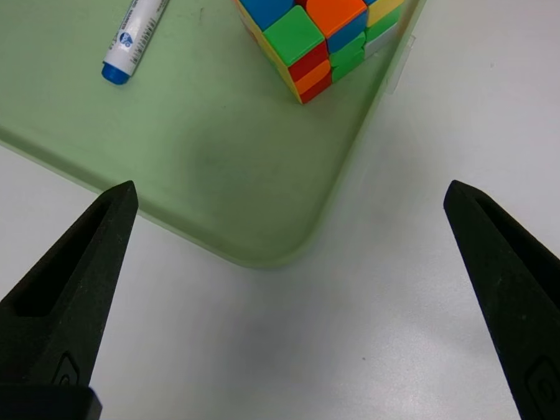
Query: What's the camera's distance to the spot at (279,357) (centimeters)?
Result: around 21.5 centimeters
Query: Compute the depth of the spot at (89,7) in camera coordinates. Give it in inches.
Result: around 9.1 inches
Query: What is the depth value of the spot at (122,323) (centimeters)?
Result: around 22.8 centimeters
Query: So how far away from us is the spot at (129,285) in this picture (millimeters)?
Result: around 228 millimeters
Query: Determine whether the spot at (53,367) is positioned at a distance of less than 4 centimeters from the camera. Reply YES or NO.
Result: NO
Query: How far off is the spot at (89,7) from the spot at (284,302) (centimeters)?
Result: around 20.4 centimeters
